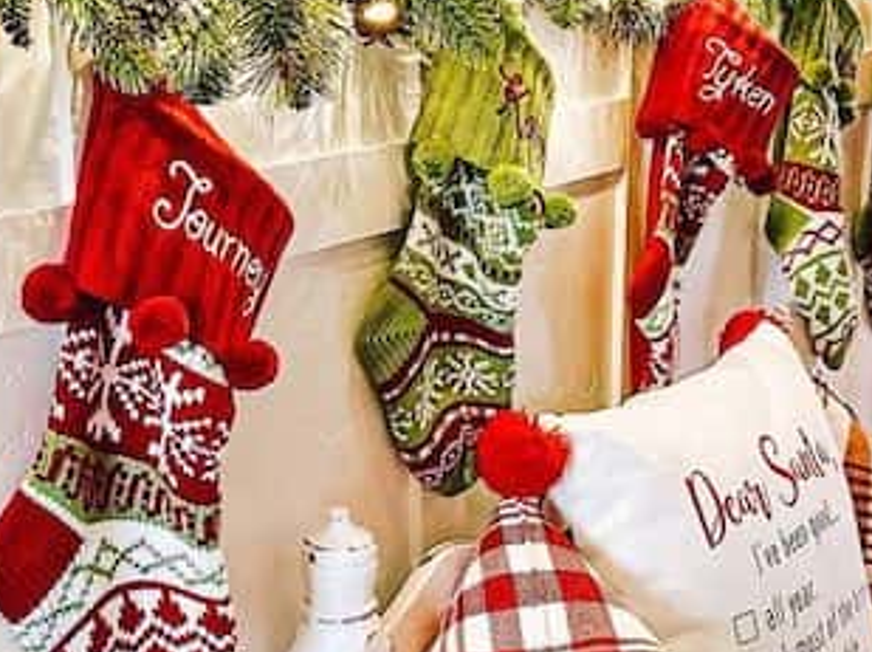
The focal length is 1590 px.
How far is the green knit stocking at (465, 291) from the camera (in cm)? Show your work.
Opposite edges: (528, 38), (415, 481)
Real size ≈ 38.3 cm
Apparent size = √((528 − 415)² + (481 − 38)²) = 457 px
Distance from the camera = focal length × real size ÷ apparent size = 1590 × 38.3 ÷ 457 = 133.3 cm
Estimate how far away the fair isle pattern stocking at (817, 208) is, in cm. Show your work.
Opposite edges: (805, 77), (829, 371)
Real size ≈ 36.7 cm
Apparent size = √((829 − 805)² + (371 − 77)²) = 295 px
Distance from the camera = focal length × real size ÷ apparent size = 1590 × 36.7 ÷ 295 = 197.8 cm
